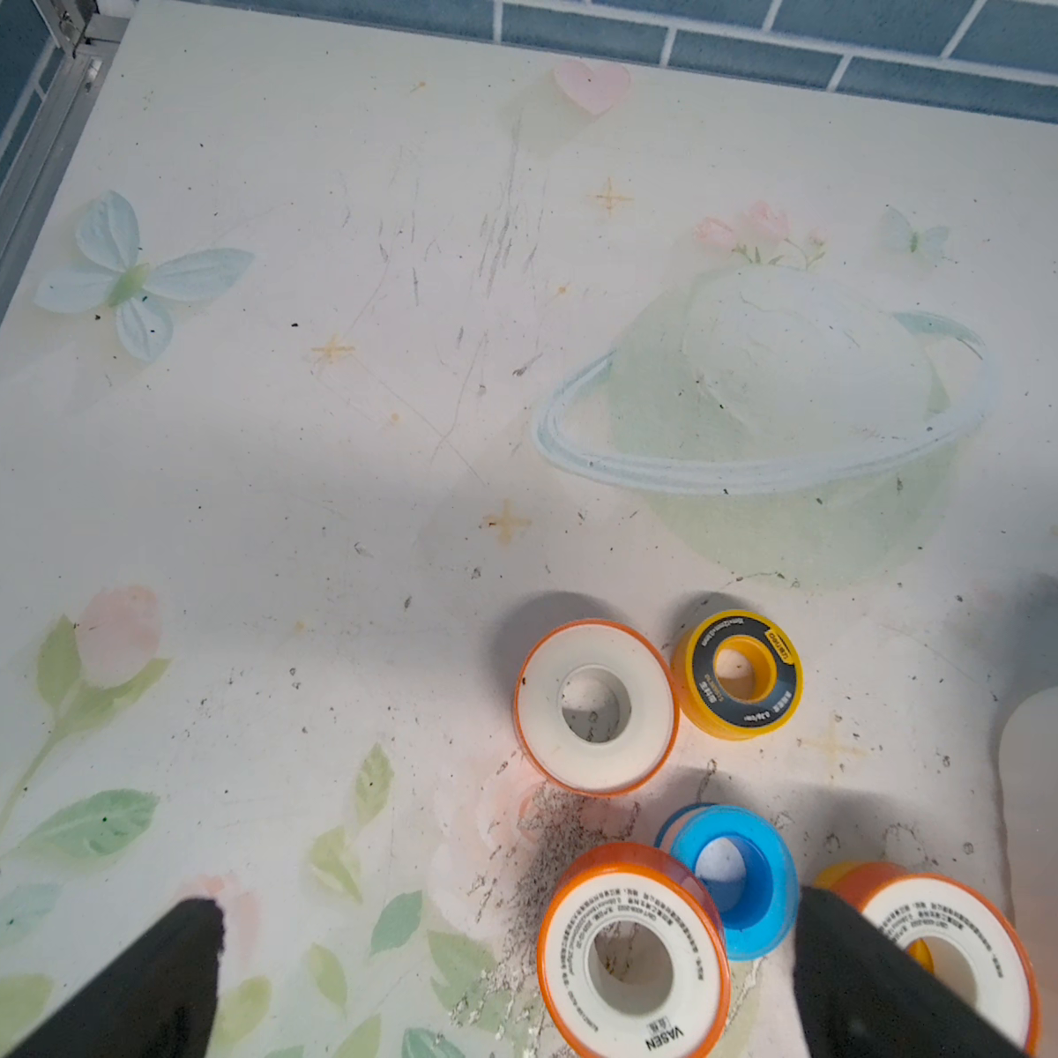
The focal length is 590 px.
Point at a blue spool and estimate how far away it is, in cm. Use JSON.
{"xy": [761, 905], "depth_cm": 24.7}
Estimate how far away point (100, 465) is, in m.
0.308
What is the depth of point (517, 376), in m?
0.333
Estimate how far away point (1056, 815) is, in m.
0.240
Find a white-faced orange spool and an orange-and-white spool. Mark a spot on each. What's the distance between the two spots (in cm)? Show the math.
White-faced orange spool: pixel (931, 912), depth ~ 22.4 cm
Orange-and-white spool: pixel (631, 960), depth ~ 25.2 cm
Offset in the image plane ~ 11.3 cm
Depth offset = 25.2 - 22.4 = 2.8 cm
Straight-line distance = sqrt(offset in the image plane**2 + depth offset**2) = sqrt(11.3**2 + 2.8**2) = 11.6 cm
